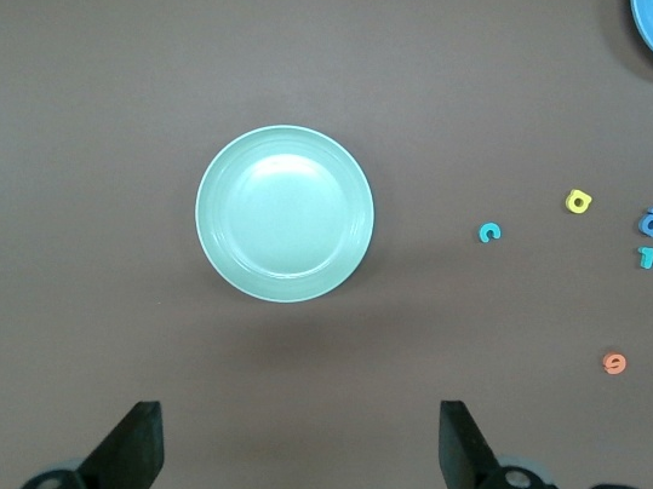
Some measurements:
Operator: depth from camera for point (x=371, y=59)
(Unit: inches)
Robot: 20.5 inches
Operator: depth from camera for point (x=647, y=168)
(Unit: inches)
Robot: 21.5 inches
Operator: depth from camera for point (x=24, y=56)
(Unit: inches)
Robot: 20.3 inches
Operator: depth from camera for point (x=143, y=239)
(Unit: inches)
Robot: 21.6 inches
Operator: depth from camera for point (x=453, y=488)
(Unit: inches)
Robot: 5.2 inches
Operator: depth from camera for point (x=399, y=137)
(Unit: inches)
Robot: 21.1 inches
